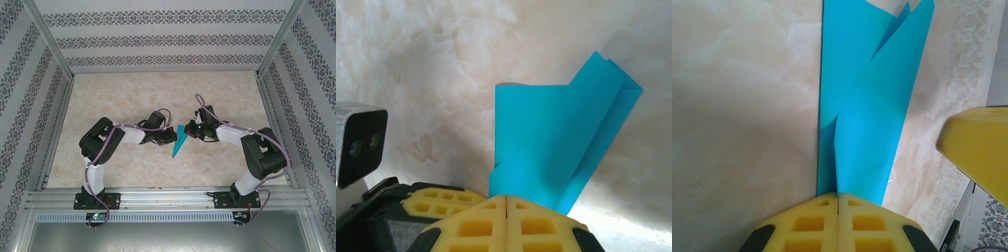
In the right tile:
fingertip plane to the paper @ <871, 116>	1.0 inches
lateral correction for the paper @ <871, 116>	right
Tool tip up/down in camera frame to the paper @ <871, 116>	up
